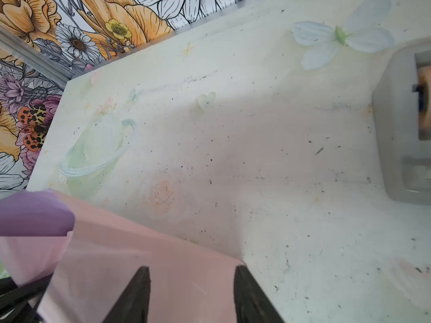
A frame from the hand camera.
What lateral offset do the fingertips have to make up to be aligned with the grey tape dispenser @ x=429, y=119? 18.2 cm to the right.
